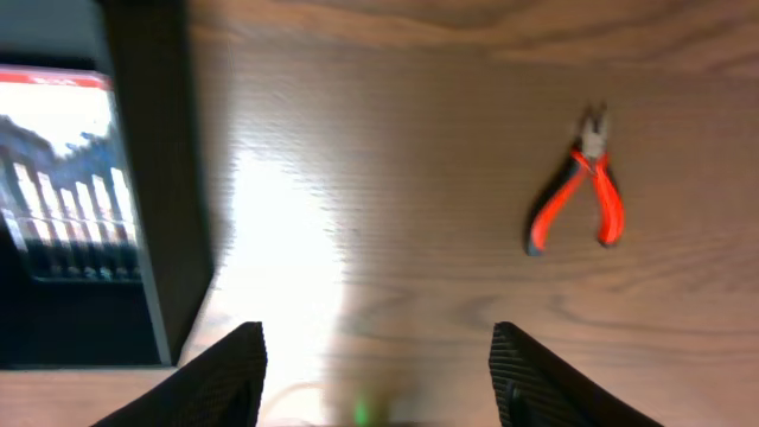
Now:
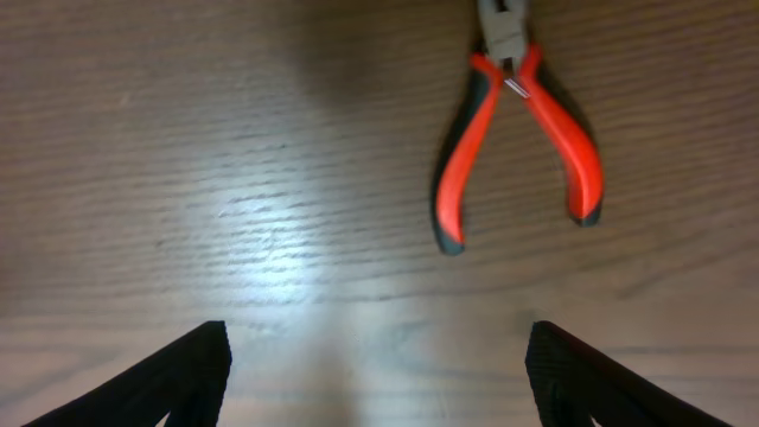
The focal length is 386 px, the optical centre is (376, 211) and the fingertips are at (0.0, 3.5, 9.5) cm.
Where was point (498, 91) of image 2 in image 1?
[584, 172]
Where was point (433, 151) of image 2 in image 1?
[534, 196]
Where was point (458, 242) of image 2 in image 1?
[539, 250]
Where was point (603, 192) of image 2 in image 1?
[622, 231]
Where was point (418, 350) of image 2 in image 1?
[489, 313]
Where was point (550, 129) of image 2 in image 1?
[603, 195]
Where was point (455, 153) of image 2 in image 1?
[553, 201]
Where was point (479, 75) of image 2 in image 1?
[574, 161]
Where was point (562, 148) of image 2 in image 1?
[606, 206]
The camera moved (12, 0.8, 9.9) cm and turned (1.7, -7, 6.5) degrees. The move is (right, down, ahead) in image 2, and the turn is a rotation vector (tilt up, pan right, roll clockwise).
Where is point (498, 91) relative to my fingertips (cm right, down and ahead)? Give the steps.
Same point in image 1: (584, 172)
Lens distortion: small
With the camera's turn undone = (584, 172) rotated by (-1.7, 7, -6.5) degrees = (643, 153)
Disparity in x = 643 - 498 = 145 px
Pixels from centre = 643 - 376 = 267 px
Depth = (focal length · move right - pixels from centre · move ahead) / disparity = (386 · 12 - 267 · 9.9) / 145 = (4632 - 2643.3) / 145 = 1988.7 / 145 = 13.7 cm
Right of the camera = (x - centre x) · depth / focal length = (498 - 376) · 13.7 / 386 = 4.3 cm
Down from the camera = (y - centre y) · depth / focal length = (91 - 211) · 13.7 / 386 = -4.3 cm
From the fingertips = (right, down, depth) - fingertips = (4.3, -4.3, 13.7) - (0.0, 3.5, 9.5) = (4.3, -7.8, 4.2) cm
Would the fingertips close on that exact spot? no
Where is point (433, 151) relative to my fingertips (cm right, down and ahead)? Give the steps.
Same point in image 1: (534, 196)
Lens distortion: small
With the camera's turn undone = (534, 196) rotated by (-1.7, 7, -6.5) degrees = (590, 185)
Disparity in x = 590 - 433 = 157 px
Pixels from centre = 590 - 376 = 214 px
Depth = (focal length · move right - pixels from centre · move ahead) / disparity = (386 · 12 - 214 · 9.9) / 157 = (4632 - 2118.6) / 157 = 2513.4 / 157 = 16.0 cm
Right of the camera = (x - centre x) · depth / focal length = (433 - 376) · 16.0 / 386 = 2.4 cm
Down from the camera = (y - centre y) · depth / focal length = (151 - 211) · 16.0 / 386 = -2.5 cm
From the fingertips = (right, down, depth) - fingertips = (2.4, -2.5, 16.0) - (0.0, 3.5, 9.5) = (2.4, -6.0, 6.5) cm
Would the fingertips close on that exact spot? no
